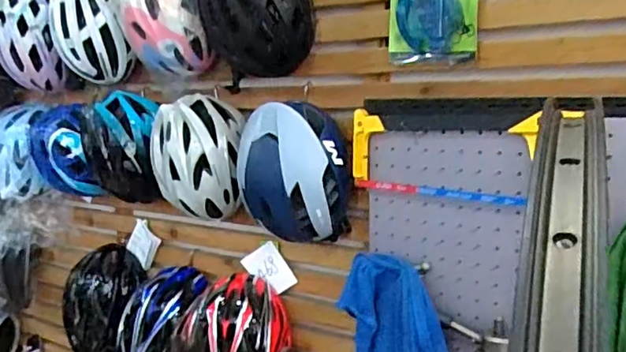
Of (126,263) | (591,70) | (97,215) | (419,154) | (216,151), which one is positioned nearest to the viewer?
(591,70)

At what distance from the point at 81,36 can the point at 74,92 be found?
0.301 metres

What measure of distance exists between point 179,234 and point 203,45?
1.572 ft

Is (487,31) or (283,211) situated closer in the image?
(487,31)

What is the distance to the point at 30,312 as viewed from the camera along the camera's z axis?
1.704 m

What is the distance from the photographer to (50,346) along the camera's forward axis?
177.9cm

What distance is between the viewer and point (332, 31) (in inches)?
42.75

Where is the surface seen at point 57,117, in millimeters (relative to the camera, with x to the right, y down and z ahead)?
(-618, -140, 1413)

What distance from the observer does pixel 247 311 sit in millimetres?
1130

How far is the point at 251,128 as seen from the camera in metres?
1.075

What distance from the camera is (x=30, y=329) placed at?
69.48 inches

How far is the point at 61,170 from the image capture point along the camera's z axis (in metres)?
1.415

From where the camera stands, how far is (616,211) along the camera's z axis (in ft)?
2.663

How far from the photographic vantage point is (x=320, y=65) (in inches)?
43.55

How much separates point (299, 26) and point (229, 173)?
1.035 feet

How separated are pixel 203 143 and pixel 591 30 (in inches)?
27.41

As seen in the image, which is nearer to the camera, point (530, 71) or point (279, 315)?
point (530, 71)

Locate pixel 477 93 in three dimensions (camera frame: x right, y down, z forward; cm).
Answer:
(26.7, -13.4, 94.6)

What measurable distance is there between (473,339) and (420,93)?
41.4 centimetres

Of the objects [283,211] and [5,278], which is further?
[5,278]

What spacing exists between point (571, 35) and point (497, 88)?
0.131 metres

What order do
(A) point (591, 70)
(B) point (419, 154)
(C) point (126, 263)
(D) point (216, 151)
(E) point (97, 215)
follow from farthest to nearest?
(E) point (97, 215) > (C) point (126, 263) > (D) point (216, 151) > (B) point (419, 154) > (A) point (591, 70)

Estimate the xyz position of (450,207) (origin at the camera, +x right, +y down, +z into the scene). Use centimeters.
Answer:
(22.9, 5.2, 96.9)
